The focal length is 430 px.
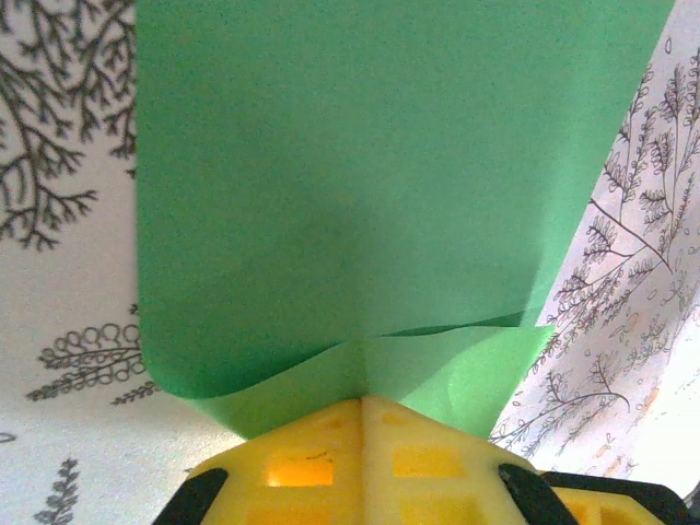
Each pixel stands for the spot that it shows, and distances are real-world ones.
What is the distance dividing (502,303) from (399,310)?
35 millimetres

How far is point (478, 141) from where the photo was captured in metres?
0.081

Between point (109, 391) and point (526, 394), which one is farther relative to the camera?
point (526, 394)

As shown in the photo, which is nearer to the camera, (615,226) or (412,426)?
(412,426)

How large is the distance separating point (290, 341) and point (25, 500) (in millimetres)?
44

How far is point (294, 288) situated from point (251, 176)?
2.1cm

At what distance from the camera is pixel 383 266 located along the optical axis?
0.264 feet

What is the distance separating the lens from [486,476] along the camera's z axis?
0.060m

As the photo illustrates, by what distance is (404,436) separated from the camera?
73 millimetres

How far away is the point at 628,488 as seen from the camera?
0.413ft

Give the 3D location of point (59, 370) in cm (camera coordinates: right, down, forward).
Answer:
(-3.9, 1.4, 5.6)

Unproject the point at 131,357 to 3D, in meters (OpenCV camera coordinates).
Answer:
(-0.032, 0.013, 0.061)

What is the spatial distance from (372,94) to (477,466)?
0.192 ft

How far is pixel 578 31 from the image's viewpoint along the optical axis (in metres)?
0.082

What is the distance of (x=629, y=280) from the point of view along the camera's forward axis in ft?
0.483

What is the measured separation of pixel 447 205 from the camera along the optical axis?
0.273ft

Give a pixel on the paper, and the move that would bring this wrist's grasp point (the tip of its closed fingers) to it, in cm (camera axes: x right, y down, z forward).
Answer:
[350,164], offset (-0.2, -5.0, -2.5)

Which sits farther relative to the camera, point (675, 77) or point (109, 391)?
point (675, 77)
